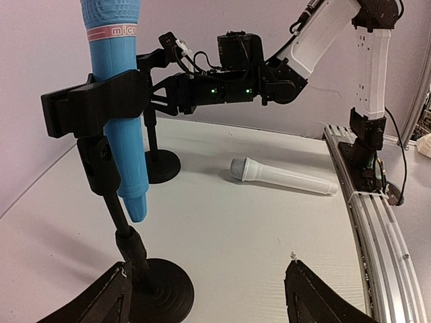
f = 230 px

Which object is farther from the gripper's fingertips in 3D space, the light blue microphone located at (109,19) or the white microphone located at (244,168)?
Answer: the white microphone
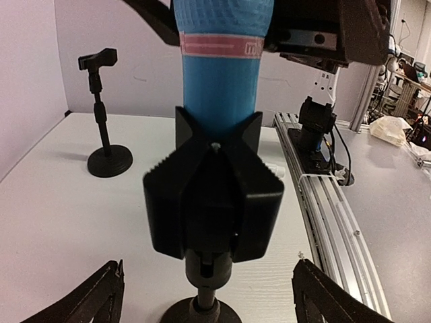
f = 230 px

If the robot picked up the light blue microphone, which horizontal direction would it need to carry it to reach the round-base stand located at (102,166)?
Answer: left
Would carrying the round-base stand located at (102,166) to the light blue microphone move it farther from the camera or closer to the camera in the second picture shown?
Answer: closer
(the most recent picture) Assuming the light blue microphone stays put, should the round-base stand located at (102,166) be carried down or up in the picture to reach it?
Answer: up
